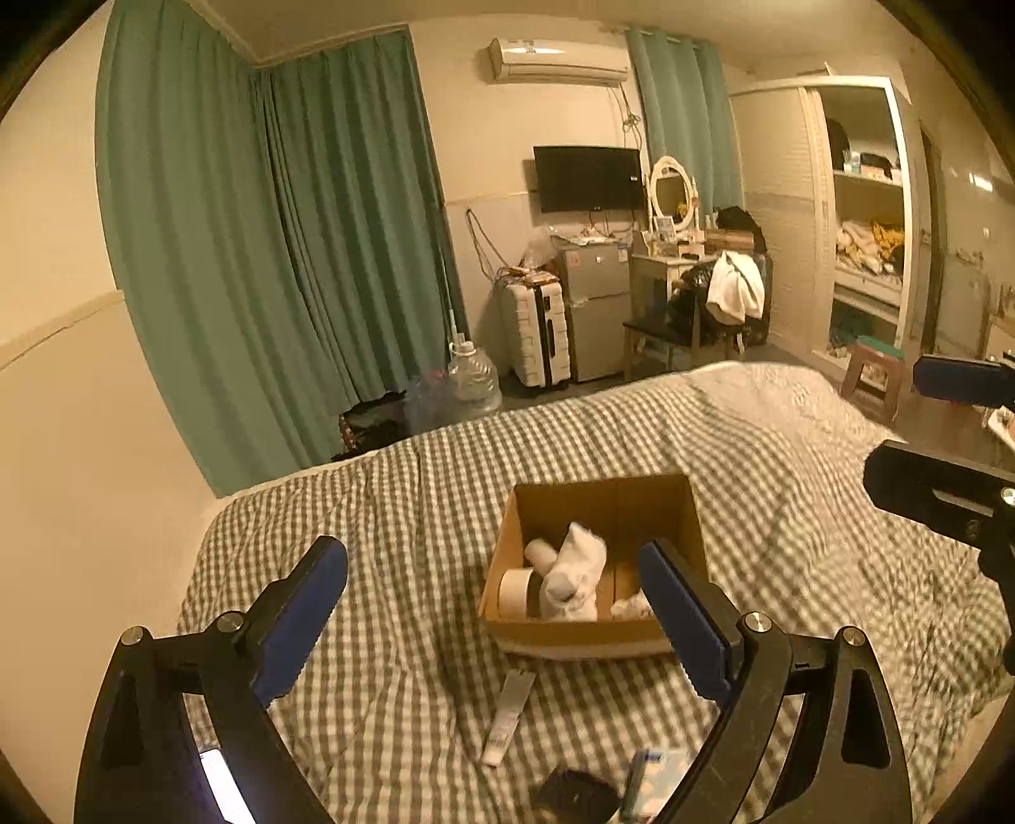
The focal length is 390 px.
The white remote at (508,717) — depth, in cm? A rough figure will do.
33 cm.
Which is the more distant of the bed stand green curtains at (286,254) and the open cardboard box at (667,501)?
The bed stand green curtains.
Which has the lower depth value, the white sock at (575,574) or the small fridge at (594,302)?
The white sock.
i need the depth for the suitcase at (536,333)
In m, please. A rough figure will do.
2.04 m.
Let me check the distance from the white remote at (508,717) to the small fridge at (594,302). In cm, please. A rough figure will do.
208 cm.
